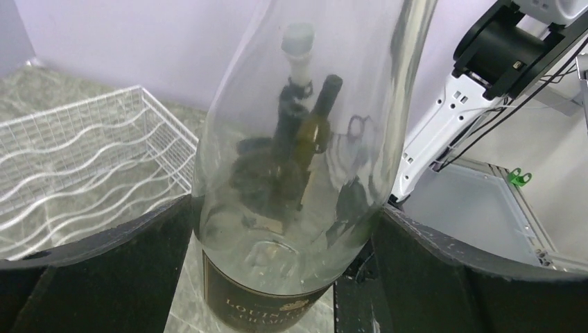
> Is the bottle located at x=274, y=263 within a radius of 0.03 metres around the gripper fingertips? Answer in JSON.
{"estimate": false}
